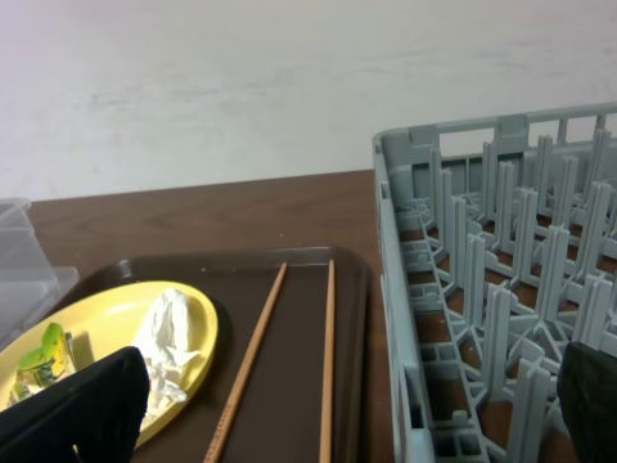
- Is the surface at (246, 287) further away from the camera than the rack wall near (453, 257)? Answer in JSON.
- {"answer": true}
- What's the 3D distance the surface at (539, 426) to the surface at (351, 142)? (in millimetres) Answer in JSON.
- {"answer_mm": 455}
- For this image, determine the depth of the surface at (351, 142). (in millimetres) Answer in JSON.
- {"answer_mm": 590}
